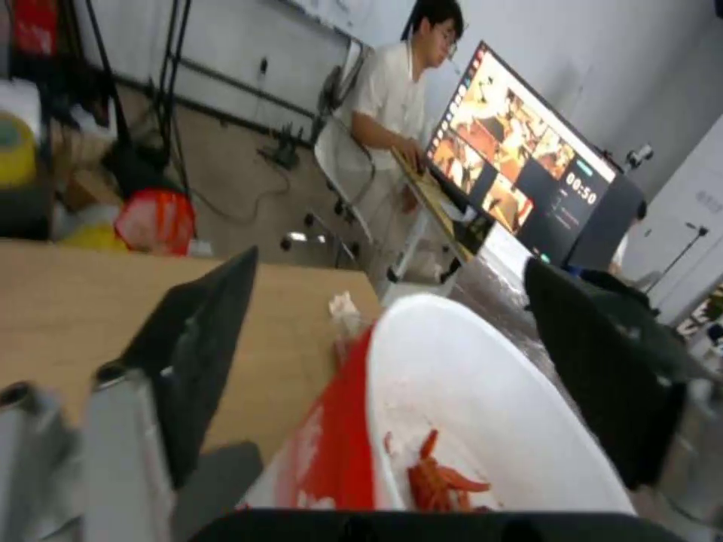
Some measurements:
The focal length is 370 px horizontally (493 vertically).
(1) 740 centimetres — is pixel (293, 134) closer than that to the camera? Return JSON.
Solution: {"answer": true}
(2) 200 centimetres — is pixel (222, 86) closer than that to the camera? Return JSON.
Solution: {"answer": false}
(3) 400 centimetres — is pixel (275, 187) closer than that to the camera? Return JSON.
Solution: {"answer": true}
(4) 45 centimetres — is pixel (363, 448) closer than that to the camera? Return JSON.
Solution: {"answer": true}
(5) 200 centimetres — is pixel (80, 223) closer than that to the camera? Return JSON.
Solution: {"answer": true}
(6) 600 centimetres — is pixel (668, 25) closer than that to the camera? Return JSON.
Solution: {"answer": true}
